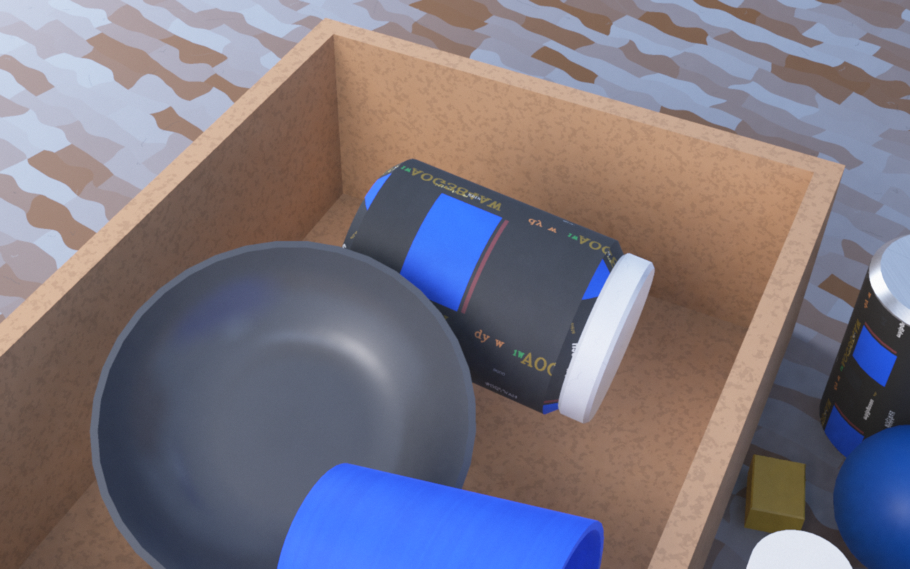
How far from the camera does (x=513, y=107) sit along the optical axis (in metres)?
0.65

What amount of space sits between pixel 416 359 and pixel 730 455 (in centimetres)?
13.6

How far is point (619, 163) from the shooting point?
0.64 metres

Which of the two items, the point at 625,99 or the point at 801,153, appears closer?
the point at 801,153

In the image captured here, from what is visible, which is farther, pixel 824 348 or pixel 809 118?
pixel 809 118

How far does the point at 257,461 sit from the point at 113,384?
6.8 centimetres

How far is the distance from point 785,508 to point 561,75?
396 millimetres

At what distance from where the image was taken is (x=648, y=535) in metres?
0.57

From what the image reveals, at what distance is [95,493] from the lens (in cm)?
58.5

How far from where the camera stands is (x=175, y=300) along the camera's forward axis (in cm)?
50.0

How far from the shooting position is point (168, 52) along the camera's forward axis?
2.854 ft

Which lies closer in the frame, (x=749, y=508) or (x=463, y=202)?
(x=463, y=202)

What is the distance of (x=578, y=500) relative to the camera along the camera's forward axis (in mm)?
588

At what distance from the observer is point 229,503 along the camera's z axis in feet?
1.62

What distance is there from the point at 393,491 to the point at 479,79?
302mm

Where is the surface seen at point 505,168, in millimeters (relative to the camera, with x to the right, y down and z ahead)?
(29, -66, 680)

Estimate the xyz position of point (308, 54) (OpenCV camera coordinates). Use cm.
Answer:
(-8.1, -12.7, 65.8)
